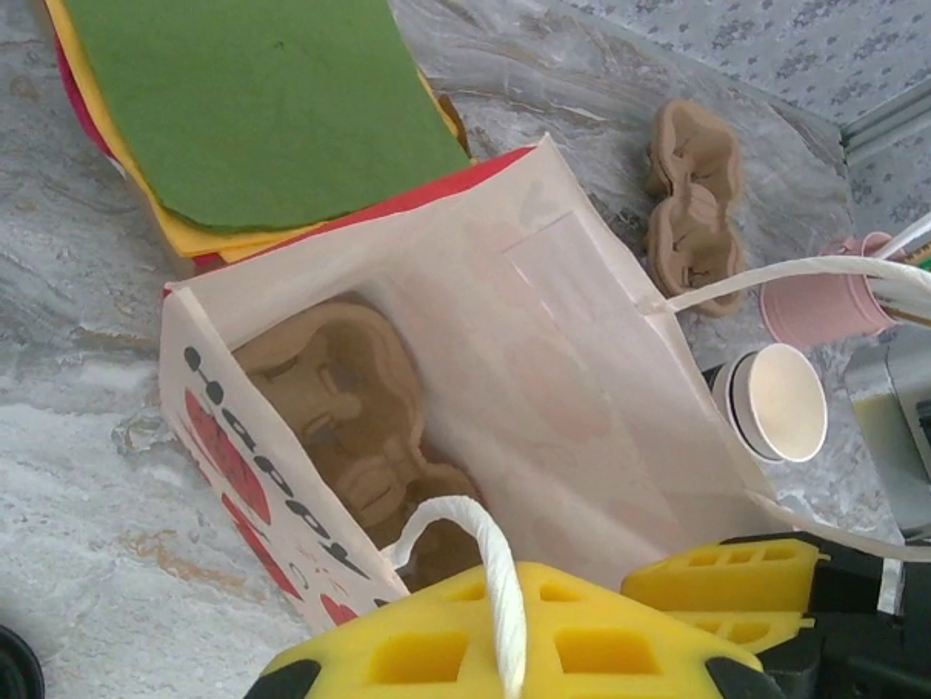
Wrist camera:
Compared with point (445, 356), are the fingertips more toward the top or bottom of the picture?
Bottom.
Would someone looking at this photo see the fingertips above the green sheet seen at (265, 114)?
No.
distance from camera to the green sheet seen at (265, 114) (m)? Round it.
0.36 m.
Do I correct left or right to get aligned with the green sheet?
Left.
